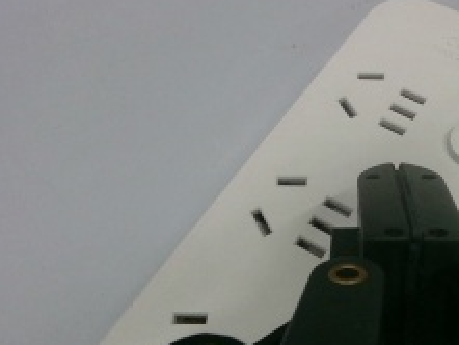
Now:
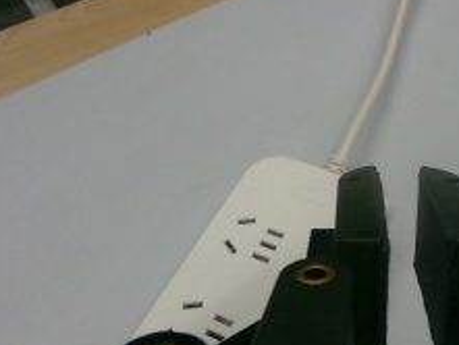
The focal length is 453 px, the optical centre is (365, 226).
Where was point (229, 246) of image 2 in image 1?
[346, 107]
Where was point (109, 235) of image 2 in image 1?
[169, 95]
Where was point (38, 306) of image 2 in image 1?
[75, 174]
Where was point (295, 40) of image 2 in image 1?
out of view
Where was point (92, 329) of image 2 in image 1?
[143, 210]
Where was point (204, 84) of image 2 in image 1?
out of view
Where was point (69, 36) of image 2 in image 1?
out of view
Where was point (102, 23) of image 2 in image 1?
out of view
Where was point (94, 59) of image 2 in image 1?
out of view
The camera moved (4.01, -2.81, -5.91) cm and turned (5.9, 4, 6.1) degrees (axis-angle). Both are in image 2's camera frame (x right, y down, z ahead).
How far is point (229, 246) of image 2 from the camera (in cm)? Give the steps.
In image 1: (346, 107)
Lens distortion: small
With the camera's turn undone = (346, 107) rotated by (-5.9, -4, -6.1) degrees = (305, 159)
Disparity in y = 159 − 246 = -87 px
Pixels from centre = 159 − 226 = -67 px
Depth = (focal length × move down − pixels from centre × move ahead) / disparity = (453 × (-2.81) − (-67) × (-5.91)) / (-87) = (-1272.93 − 395.97) / (-87) = -1668.9 / (-87) = 19.2 cm
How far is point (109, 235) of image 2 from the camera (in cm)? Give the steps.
In image 1: (169, 95)
Lens distortion: small
With the camera's turn undone = (169, 95) rotated by (-5.9, -4, -6.1) degrees = (124, 164)
Disparity in y = 164 − 235 = -71 px
Pixels from centre = 164 − 226 = -62 px
Depth = (focal length × move down − pixels from centre × move ahead) / disparity = (453 × (-2.81) − (-62) × (-5.91)) / (-71) = (-1272.93 − 366.42) / (-71) = -1639.35 / (-71) = 23.1 cm
